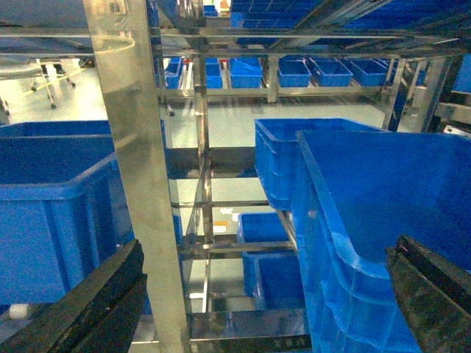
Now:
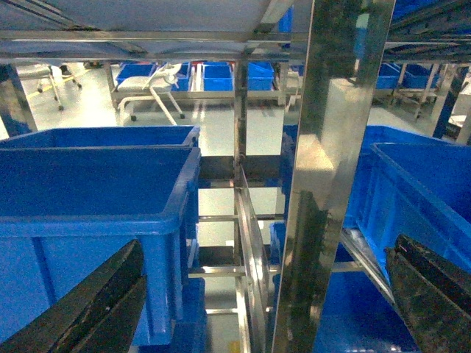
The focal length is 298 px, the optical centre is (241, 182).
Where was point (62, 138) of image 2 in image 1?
[35, 131]
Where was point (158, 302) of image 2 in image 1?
[74, 262]
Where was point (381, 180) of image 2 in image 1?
[299, 162]
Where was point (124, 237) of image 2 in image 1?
[36, 203]
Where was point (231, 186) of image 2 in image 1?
[197, 177]
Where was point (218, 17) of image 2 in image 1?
hidden
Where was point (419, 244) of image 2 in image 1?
on the gripper
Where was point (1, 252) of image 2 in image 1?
out of view
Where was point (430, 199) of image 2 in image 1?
[313, 173]
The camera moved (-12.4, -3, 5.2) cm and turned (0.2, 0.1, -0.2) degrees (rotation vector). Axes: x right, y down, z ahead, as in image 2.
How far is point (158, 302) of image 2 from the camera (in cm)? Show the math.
Match in image 1: (74, 262)
Lens distortion: small
Without the rotation = (74, 262) rotated by (-0.2, -0.1, 0.2) degrees = (73, 263)
Parallax in x = 73 − 158 = -85 px
Pixels from centre = 73 − 241 = -168 px
Depth = (focal length × move right − pixels from centre × move ahead) ÷ parallax = (298 × (-12.4) − (-168) × 5.2) ÷ (-85) = (-3695.2 − (-873.6)) ÷ (-85) = -2821.6 ÷ (-85) = 33.2 cm
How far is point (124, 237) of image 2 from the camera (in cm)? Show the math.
Match in image 1: (36, 203)
Lens distortion: small
Without the rotation = (36, 203) rotated by (-0.2, -0.1, 0.2) degrees = (35, 203)
Parallax in x = 35 − 124 = -89 px
Pixels from centre = 35 − 241 = -206 px
Depth = (focal length × move right − pixels from centre × move ahead) ÷ parallax = (298 × (-12.4) − (-206) × 5.2) ÷ (-89) = (-3695.2 − (-1071.2)) ÷ (-89) = -2624 ÷ (-89) = 29.5 cm
